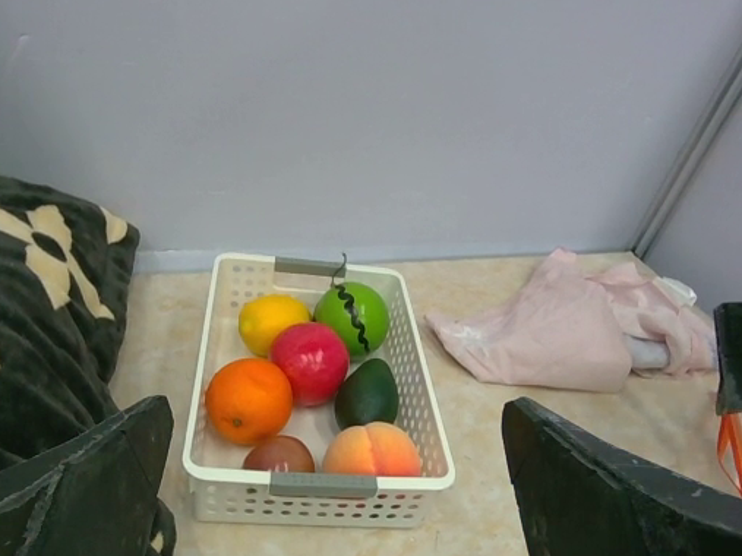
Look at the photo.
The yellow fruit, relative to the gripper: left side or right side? Left.
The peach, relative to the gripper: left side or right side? Right.
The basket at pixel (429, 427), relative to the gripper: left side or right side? Right.
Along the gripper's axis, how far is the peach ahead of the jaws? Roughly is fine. 15 cm.
